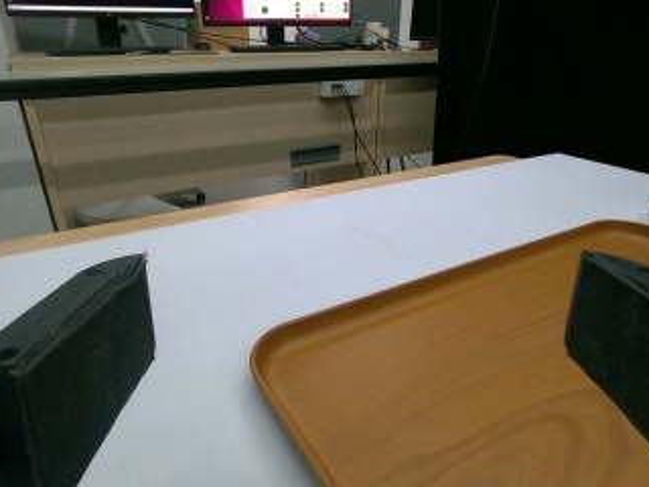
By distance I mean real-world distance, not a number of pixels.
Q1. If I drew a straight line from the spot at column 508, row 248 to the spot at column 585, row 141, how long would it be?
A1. Roughly 102.5 centimetres.

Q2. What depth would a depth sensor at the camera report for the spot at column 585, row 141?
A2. Roughly 120.2 centimetres.

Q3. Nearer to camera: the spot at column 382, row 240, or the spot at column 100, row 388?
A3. The spot at column 100, row 388.

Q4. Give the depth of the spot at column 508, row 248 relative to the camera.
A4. Roughly 38.1 centimetres.

